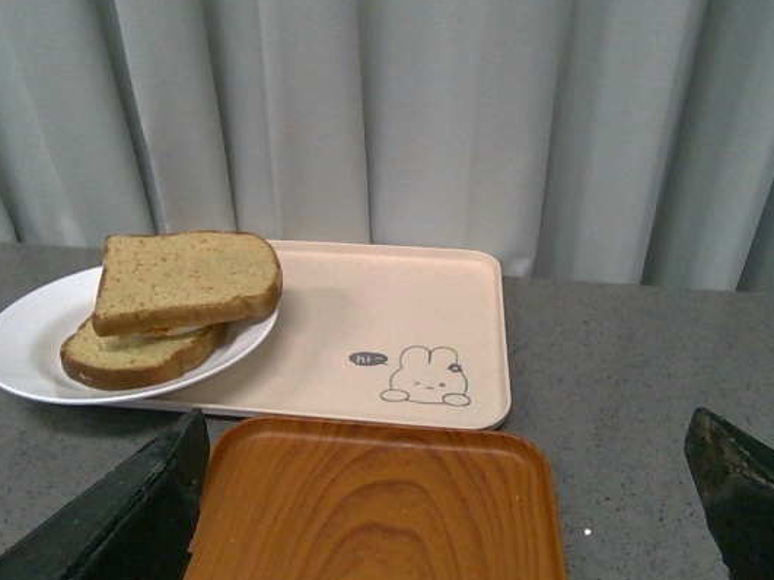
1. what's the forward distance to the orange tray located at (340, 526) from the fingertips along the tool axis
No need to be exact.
16 cm
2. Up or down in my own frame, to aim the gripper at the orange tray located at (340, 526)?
down
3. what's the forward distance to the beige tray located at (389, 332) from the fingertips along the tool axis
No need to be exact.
36 cm
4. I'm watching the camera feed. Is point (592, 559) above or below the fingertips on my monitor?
below
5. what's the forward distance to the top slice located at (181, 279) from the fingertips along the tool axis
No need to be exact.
32 cm
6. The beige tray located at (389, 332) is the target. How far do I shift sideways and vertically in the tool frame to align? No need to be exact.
left: 1 cm and down: 22 cm
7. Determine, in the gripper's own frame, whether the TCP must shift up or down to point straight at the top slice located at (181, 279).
down
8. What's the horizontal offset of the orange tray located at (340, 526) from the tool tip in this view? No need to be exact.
left: 4 cm
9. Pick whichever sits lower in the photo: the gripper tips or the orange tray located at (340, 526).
the orange tray located at (340, 526)
